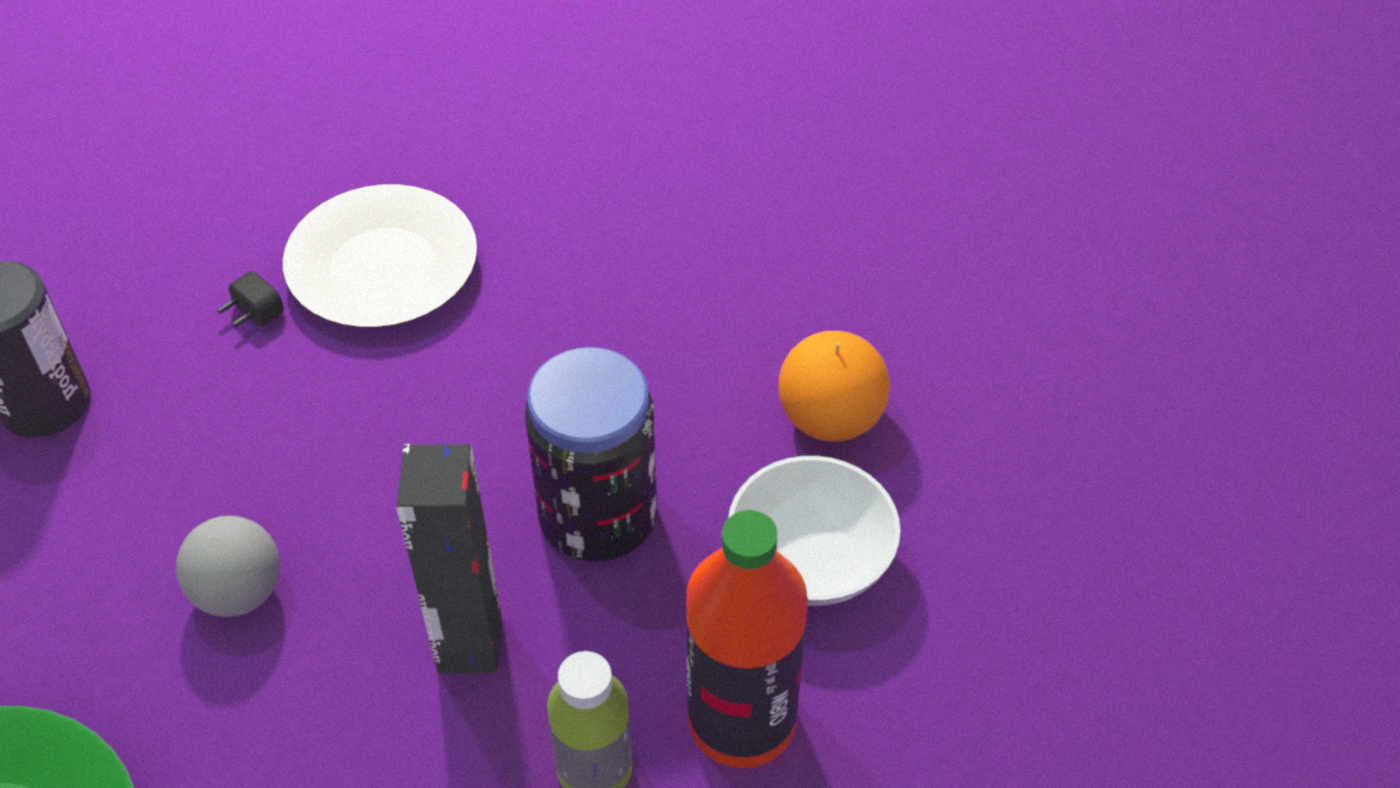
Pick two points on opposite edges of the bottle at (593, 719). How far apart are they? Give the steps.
Actual size: about 4.6 cm
Opposite edges: (549, 723), (628, 717)
Size in the image = sqrt((628 - 549)^2 + (723 - 717)^2) = 79 px
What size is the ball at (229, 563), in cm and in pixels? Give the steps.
Actual size: about 6.4 cm
Opposite edges: (191, 602), (263, 530)
Size in the image = sqrt((263 - 191)^2 + (602 - 530)^2) = 102 px
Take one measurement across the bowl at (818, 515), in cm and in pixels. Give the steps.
Actual size: about 10.6 cm
Opposite edges: (772, 464), (876, 580)
Size in the image = sqrt((876 - 772)^2 + (580 - 464)^2) = 156 px
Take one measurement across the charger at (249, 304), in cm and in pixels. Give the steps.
Actual size: about 4.1 cm
Opposite edges: (229, 284), (267, 322)
Size in the image = sqrt((267 - 229)^2 + (322 - 284)^2) = 54 px
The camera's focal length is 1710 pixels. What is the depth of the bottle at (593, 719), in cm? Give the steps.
Depth = focal length * actual size / size in the image = 1710 * 4.6 / 79 = 99.6 cm
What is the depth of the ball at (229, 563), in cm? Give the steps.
Depth = focal length * actual size / size in the image = 1710 * 6.4 / 102 = 107.3 cm
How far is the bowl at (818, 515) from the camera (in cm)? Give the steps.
Depth = focal length * actual size / size in the image = 1710 * 10.6 / 156 = 116.2 cm
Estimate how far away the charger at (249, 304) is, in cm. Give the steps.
Depth = focal length * actual size / size in the image = 1710 * 4.1 / 54 = 129.8 cm
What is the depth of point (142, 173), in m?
1.389
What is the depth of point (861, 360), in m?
1.177
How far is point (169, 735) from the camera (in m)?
1.079
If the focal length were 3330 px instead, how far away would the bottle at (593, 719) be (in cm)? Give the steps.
Depth = focal length * actual size / size in the image = 3330 * 4.6 / 79 = 193.9 cm
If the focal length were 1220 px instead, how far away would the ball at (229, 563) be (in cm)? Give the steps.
Depth = focal length * actual size / size in the image = 1220 * 6.4 / 102 = 76.5 cm
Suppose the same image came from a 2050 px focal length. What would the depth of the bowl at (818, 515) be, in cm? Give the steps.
Depth = focal length * actual size / size in the image = 2050 * 10.6 / 156 = 139.3 cm
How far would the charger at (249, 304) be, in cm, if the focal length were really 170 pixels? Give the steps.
Depth = focal length * actual size / size in the image = 170 * 4.1 / 54 = 12.9 cm
